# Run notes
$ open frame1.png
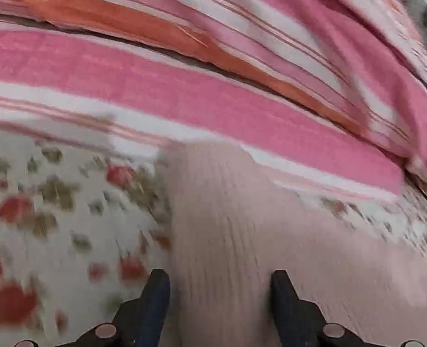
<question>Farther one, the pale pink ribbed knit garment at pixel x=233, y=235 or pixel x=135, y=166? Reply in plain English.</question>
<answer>Probably pixel x=135, y=166.</answer>
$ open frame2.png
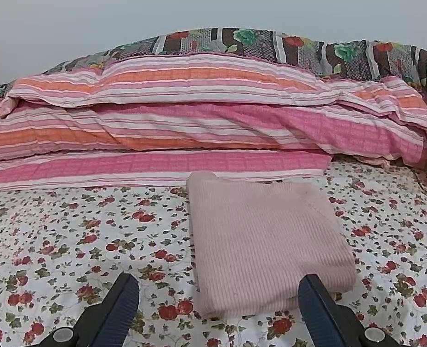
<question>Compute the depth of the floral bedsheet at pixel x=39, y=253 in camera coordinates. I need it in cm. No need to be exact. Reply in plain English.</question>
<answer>37 cm or so.</answer>
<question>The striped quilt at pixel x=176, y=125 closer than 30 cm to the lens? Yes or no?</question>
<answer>No</answer>
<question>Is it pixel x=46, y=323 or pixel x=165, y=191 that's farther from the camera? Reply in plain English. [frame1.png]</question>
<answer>Pixel x=165, y=191.</answer>
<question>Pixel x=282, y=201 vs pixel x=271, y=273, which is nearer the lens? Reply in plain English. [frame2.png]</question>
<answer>Going with pixel x=271, y=273.</answer>
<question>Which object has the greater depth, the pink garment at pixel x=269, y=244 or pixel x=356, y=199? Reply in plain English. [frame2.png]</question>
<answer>Pixel x=356, y=199 is farther.</answer>
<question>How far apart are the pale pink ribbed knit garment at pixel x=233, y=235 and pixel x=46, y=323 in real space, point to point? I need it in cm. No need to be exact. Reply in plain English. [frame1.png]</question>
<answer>approx 9 cm</answer>
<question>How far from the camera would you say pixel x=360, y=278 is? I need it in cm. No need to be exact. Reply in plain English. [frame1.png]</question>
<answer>About 15 cm from the camera.</answer>
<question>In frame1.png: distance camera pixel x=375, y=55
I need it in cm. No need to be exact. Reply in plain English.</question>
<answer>Pixel x=375, y=55 sits about 21 cm away.</answer>
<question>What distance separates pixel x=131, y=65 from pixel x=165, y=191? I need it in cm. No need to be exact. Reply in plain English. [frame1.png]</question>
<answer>11 cm</answer>
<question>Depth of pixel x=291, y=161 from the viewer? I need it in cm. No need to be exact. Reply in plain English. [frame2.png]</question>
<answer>Around 60 cm.</answer>
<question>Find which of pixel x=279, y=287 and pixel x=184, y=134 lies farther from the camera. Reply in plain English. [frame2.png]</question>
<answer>Probably pixel x=184, y=134.</answer>
